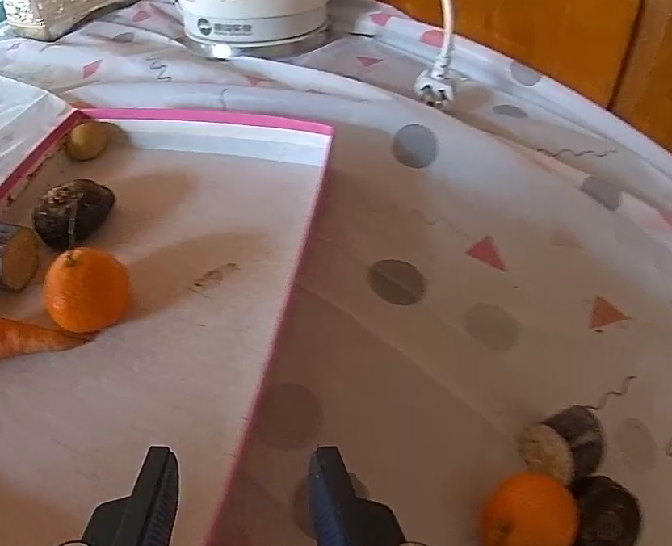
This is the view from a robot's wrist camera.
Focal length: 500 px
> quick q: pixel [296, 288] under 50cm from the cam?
Yep
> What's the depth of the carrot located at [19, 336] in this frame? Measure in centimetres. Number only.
19.5
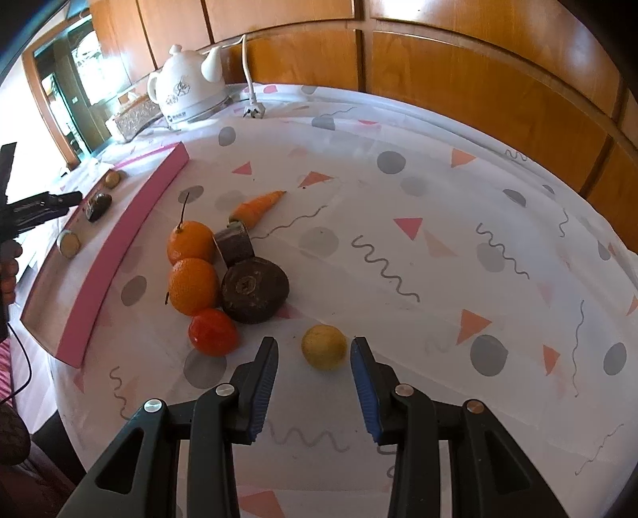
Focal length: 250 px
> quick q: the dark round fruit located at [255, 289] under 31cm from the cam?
Yep
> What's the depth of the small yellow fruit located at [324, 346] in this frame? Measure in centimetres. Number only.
12.6
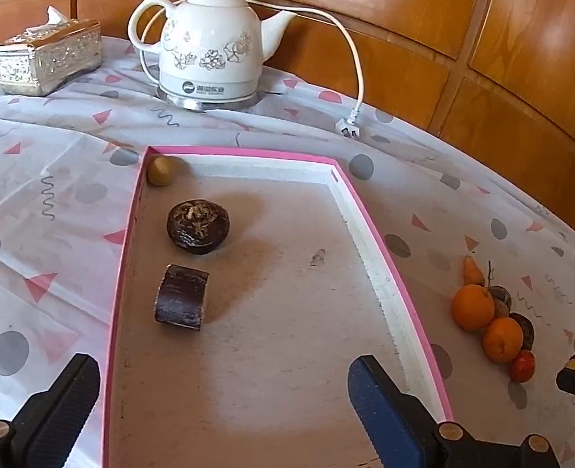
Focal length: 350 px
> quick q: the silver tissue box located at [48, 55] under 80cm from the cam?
Yep
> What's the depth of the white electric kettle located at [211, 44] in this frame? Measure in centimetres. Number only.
39.1
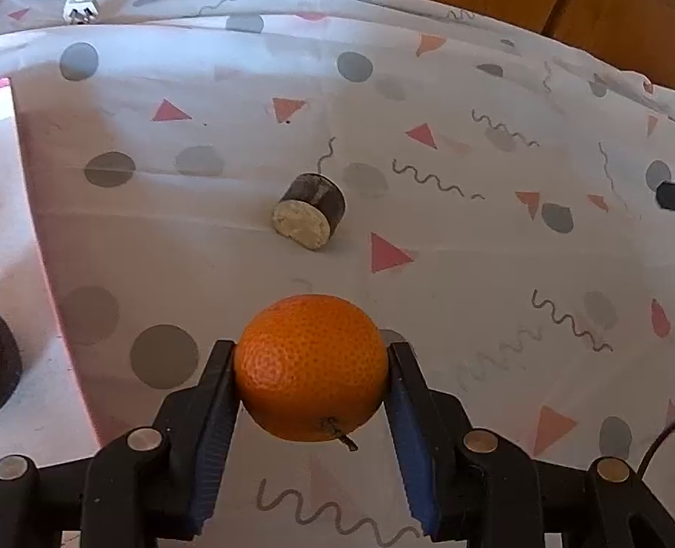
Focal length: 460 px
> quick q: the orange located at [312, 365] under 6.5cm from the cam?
Nope
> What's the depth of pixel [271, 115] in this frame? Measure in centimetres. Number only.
30.0
